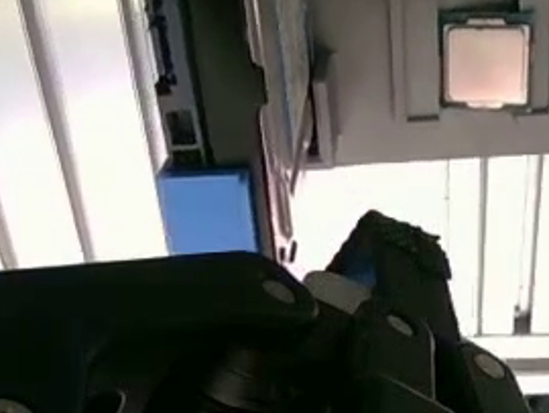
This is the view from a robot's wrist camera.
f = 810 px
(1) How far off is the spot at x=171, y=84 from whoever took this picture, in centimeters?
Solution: 18.2 centimeters
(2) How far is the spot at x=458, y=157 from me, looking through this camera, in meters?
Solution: 0.337 meters
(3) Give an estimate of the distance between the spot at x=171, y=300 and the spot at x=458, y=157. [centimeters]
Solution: 25.5 centimeters
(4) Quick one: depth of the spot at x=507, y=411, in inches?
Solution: 4.4 inches
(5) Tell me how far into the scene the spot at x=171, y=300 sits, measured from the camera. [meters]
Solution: 0.100 meters
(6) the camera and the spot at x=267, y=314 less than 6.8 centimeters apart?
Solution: no
